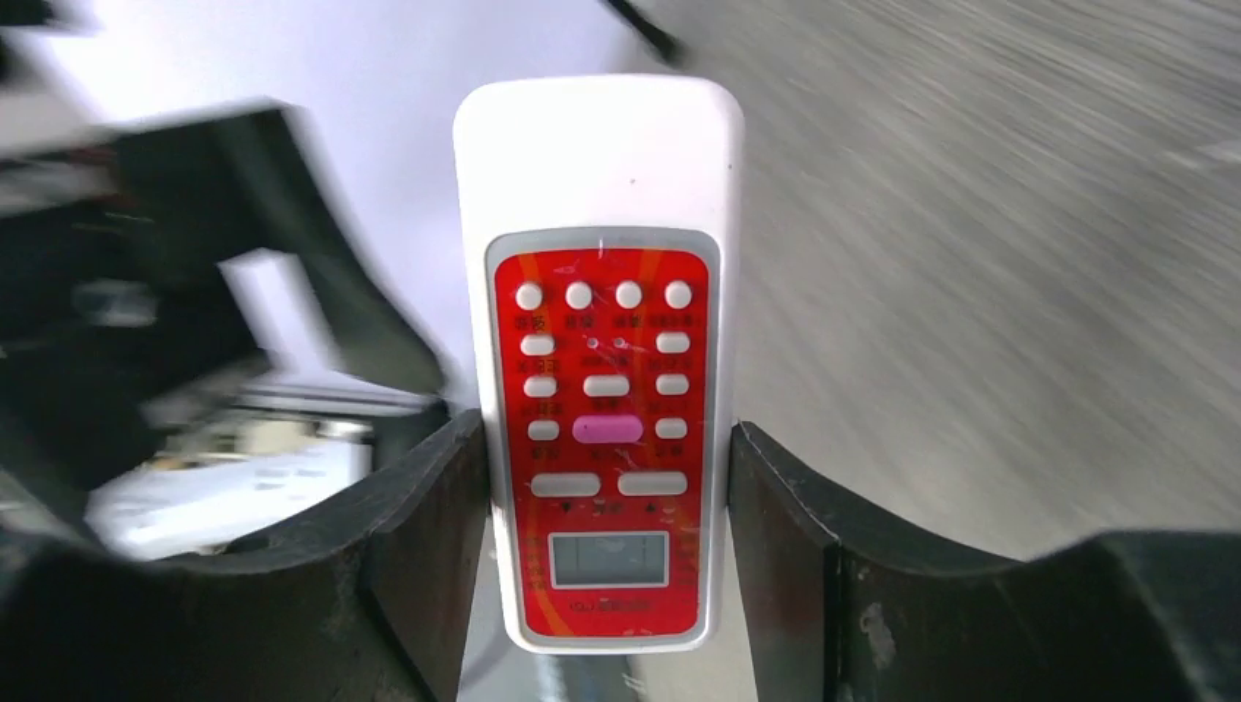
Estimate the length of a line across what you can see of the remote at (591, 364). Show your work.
Real size ≈ 5.1 cm
Edge pixels: (477, 364), (730, 364)
Apparent size = 730 - 477 = 253 px
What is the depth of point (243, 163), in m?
0.218
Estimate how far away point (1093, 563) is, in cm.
3.7
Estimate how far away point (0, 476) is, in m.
0.154
